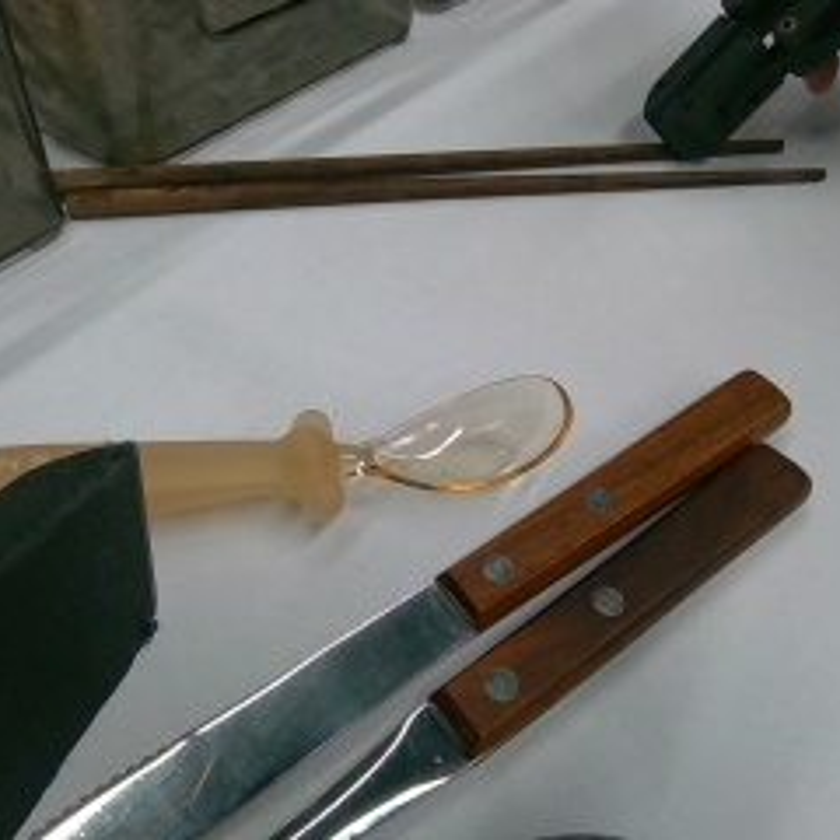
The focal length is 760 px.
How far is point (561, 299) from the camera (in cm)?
21.6
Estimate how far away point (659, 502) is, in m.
0.162
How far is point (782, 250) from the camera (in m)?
0.246
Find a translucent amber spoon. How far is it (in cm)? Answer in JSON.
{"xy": [495, 428], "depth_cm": 18.0}
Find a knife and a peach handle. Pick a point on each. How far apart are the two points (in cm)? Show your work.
Knife: pixel (530, 670), depth: about 13.3 cm
Peach handle: pixel (201, 474), depth: about 14.9 cm
Gap in the image plane: about 7.1 cm
Depth gap = 14.9 - 13.3 = 1.6 cm
Straight-line distance = sqrt(gap in the image plane^2 + depth gap^2) = sqrt(7.1^2 + 1.6^2) = 7.3 cm
